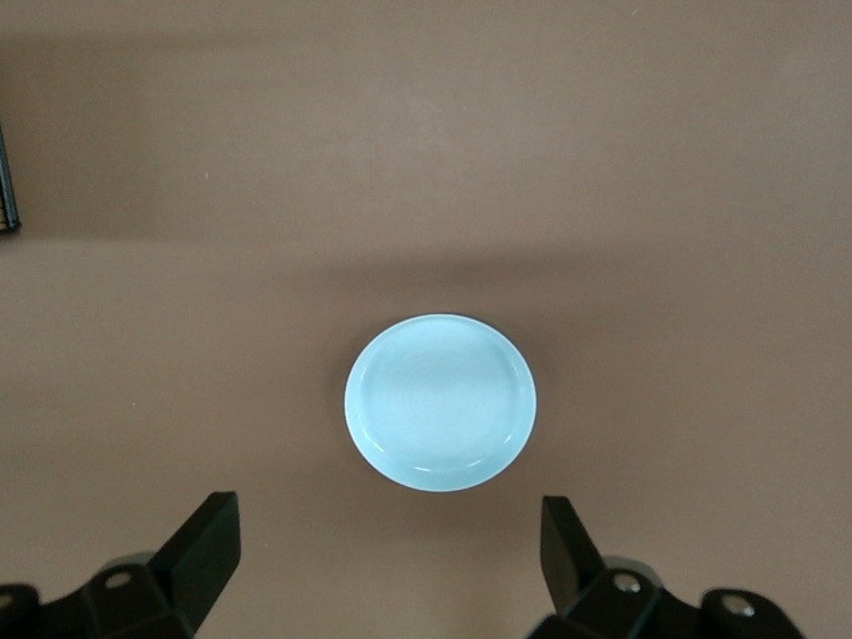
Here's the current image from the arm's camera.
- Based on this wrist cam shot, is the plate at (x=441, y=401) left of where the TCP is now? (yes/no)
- no
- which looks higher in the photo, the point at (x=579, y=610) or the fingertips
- the fingertips
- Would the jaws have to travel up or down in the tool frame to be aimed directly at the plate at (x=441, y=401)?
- down
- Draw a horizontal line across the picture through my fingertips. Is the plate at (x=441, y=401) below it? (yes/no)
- no
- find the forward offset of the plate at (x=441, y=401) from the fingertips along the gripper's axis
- 13.6 inches
